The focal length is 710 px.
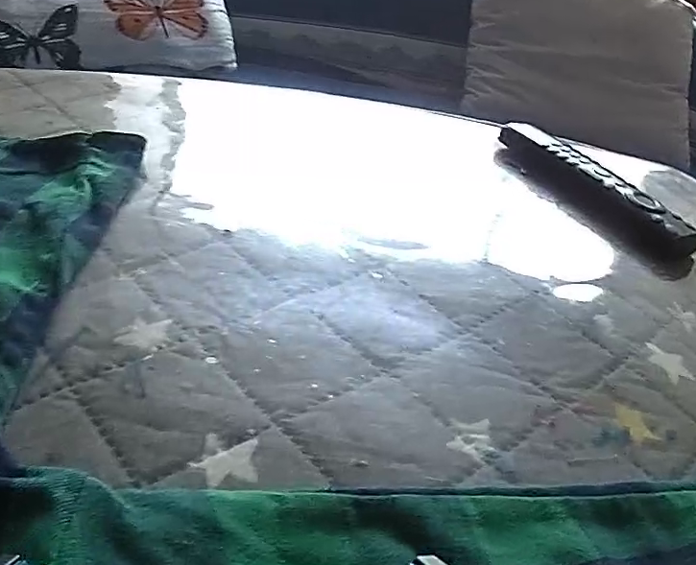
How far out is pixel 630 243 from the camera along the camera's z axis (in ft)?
1.404

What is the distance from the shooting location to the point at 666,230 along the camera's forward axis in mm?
419

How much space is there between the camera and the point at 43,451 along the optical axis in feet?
0.686

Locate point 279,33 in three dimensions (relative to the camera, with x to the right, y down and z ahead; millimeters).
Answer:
(-154, -649, 1771)

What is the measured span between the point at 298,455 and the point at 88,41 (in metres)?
1.462

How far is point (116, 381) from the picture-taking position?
0.244 meters

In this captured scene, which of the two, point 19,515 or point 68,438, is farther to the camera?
point 68,438

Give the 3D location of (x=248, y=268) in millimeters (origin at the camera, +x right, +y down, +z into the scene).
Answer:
(-45, -7, 321)

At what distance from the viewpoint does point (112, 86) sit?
0.513m

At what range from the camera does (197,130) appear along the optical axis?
45.3 cm

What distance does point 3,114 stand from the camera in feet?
1.480

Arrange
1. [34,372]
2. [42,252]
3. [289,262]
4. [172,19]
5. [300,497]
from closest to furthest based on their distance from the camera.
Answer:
[300,497] → [34,372] → [42,252] → [289,262] → [172,19]

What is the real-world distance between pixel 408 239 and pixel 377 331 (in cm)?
8.7

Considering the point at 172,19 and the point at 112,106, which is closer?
the point at 112,106

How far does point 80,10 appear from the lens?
1450 mm

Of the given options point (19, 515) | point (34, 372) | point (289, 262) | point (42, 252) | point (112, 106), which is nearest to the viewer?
point (19, 515)

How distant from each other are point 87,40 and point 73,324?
1.383 m

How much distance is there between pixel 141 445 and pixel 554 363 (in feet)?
0.586

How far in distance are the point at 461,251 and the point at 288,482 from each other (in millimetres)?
188

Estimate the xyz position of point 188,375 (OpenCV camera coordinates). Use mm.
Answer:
(-57, 33, 252)

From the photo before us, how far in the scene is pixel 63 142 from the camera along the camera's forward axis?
0.381 m

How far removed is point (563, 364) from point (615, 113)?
5.050 feet

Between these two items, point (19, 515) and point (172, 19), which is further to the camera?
point (172, 19)
